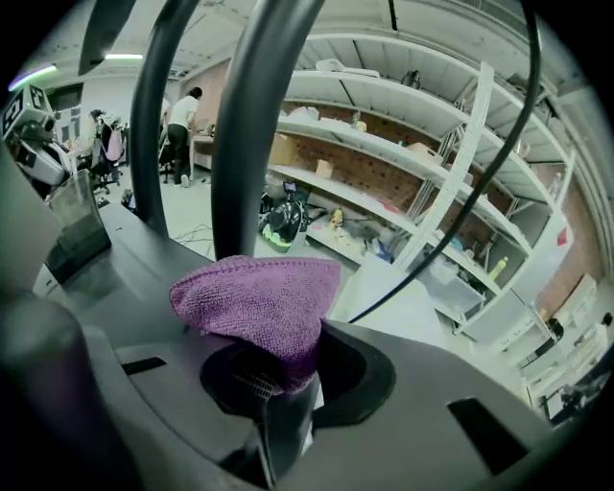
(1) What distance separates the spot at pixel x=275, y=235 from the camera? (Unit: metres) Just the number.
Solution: 1.096
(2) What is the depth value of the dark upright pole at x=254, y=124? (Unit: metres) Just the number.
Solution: 0.081
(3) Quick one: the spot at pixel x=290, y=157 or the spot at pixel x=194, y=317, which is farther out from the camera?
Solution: spot at pixel x=290, y=157
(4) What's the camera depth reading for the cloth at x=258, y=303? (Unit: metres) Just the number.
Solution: 0.075
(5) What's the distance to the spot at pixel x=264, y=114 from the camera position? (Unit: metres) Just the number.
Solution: 0.079
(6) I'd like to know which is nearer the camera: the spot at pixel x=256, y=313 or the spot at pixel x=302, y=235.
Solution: spot at pixel x=256, y=313
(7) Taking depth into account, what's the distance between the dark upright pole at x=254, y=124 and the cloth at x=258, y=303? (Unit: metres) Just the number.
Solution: 0.118
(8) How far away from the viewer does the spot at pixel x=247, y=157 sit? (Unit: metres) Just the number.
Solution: 0.095
